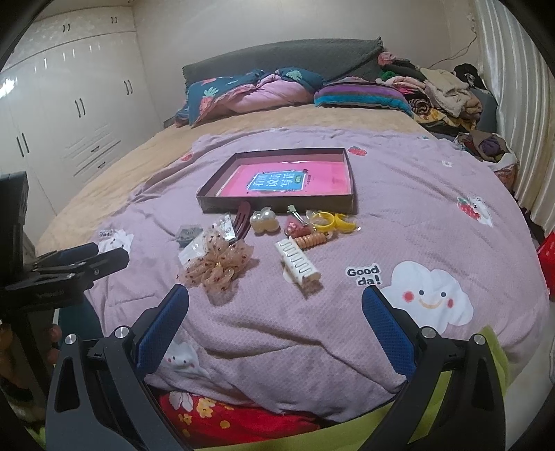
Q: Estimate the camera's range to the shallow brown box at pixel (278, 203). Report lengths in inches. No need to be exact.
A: Approx. 15 inches.
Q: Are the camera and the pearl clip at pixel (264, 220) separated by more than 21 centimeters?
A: Yes.
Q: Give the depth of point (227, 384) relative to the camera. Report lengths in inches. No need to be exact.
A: Approx. 9 inches.
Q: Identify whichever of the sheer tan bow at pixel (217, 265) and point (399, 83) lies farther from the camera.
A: Point (399, 83).
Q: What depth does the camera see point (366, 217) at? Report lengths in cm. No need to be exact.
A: Approx. 34 centimeters.
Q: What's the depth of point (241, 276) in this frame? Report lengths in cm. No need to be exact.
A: Approx. 29 centimeters.
